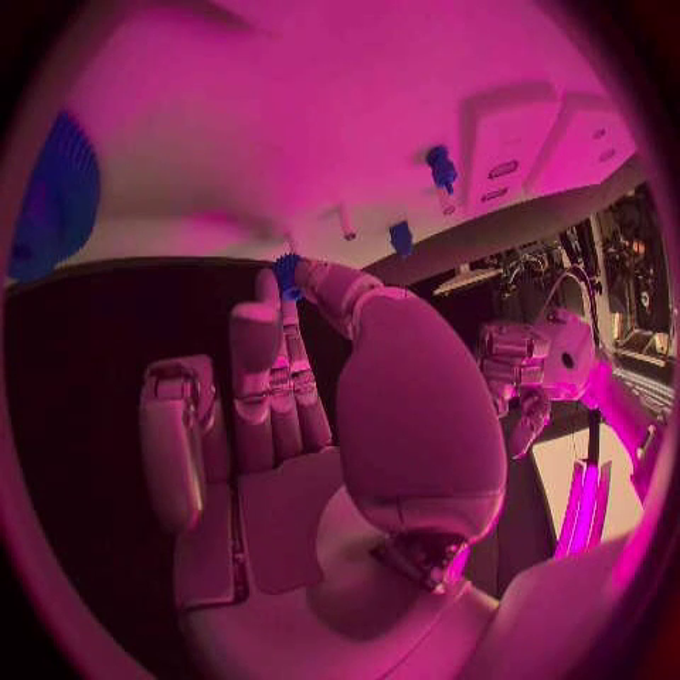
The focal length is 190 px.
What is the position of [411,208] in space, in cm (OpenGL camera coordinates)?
(6.8, 9.2, -14.6)

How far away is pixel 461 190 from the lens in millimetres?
120

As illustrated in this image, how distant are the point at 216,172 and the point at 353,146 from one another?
0.064 m

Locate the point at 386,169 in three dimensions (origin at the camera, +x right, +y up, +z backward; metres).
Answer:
(0.031, 0.081, -0.095)

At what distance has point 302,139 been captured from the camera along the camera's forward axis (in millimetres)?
64

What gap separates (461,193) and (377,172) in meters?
0.091

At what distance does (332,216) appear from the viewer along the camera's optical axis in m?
0.132

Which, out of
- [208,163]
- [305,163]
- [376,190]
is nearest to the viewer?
[208,163]

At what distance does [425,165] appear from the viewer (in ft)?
0.306

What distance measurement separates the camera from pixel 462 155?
0.082 meters

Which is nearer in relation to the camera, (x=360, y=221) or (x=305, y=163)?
(x=305, y=163)

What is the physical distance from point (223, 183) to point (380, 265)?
0.269m

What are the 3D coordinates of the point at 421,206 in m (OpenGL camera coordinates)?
(0.077, 0.094, -0.144)

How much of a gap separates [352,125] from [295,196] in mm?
48

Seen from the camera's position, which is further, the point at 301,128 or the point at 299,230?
the point at 299,230

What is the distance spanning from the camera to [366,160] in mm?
85

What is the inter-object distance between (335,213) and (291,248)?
5.1 cm

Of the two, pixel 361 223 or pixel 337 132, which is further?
pixel 361 223

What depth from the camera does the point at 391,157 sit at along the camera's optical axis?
3.37 inches

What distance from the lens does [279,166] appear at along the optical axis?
0.245 ft

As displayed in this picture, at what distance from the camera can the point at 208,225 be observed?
91mm

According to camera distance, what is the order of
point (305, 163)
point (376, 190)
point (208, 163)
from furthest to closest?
point (376, 190) > point (305, 163) > point (208, 163)

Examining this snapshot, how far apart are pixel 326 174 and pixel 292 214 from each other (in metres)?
0.035
